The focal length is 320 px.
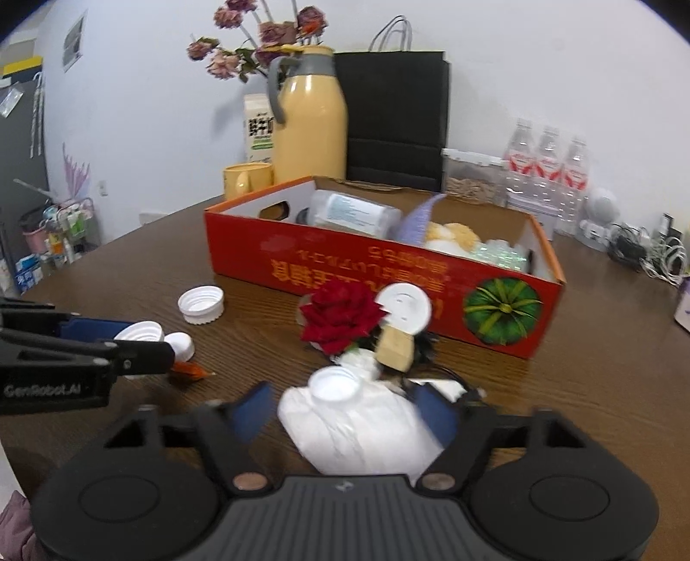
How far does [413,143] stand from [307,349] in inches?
19.56

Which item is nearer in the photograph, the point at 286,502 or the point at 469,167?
the point at 286,502

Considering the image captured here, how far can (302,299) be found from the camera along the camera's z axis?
27.5cm

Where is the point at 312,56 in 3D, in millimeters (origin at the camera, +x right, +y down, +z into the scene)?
(-59, -444, 427)

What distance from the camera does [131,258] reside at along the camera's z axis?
0.37 m

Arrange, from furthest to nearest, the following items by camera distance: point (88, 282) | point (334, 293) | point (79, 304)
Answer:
point (88, 282) → point (79, 304) → point (334, 293)

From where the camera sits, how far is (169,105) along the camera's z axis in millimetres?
841

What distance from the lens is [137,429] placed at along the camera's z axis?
2.82 inches

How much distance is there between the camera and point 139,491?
45mm

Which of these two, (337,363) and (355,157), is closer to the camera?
(337,363)

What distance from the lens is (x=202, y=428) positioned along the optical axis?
0.245 ft

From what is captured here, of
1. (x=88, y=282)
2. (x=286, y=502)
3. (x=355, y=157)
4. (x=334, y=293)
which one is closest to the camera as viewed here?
(x=286, y=502)

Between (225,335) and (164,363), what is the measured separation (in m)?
0.09

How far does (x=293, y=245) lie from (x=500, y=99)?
0.59m

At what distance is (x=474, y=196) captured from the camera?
1.737 feet

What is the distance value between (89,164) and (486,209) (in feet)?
6.25

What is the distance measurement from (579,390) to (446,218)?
0.29 m

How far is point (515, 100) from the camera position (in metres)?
0.50

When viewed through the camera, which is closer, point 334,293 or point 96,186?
point 334,293

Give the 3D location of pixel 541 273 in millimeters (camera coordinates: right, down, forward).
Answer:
(169, -32, 239)

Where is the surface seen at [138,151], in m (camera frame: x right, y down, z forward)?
(-0.856, -0.660, 0.999)

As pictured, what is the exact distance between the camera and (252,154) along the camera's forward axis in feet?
2.03

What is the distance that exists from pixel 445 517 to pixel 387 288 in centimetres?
19.5
